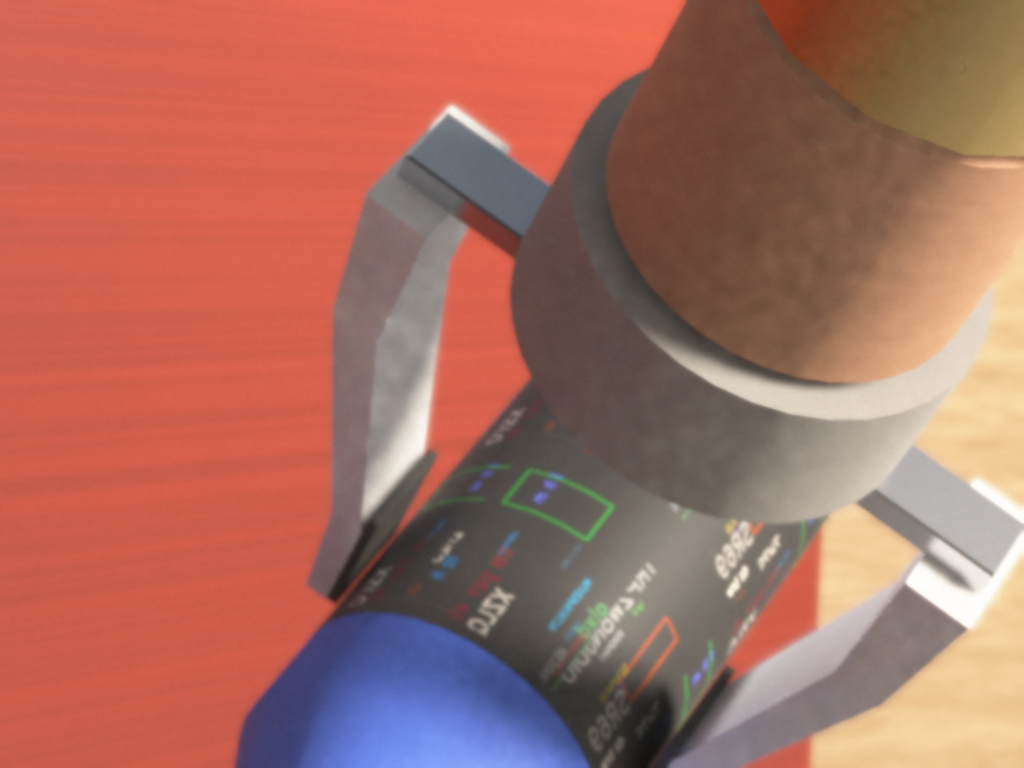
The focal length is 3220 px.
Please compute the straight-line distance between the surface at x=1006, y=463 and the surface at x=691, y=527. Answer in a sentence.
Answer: I get 2.617 meters.
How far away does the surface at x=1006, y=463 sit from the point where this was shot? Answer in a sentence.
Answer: It's 3.199 meters away.
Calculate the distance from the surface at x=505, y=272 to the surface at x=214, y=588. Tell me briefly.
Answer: Estimated: 0.180 meters.
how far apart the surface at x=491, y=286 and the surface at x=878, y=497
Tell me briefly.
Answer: Around 0.559 meters, point to point.
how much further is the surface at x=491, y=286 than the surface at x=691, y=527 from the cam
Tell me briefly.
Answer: Around 0.460 meters deeper.
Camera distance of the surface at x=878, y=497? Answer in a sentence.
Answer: The camera is 0.530 meters from the surface at x=878, y=497.
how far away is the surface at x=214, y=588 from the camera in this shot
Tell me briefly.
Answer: Around 0.967 meters.
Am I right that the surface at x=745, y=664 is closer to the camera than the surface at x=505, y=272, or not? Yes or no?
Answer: no
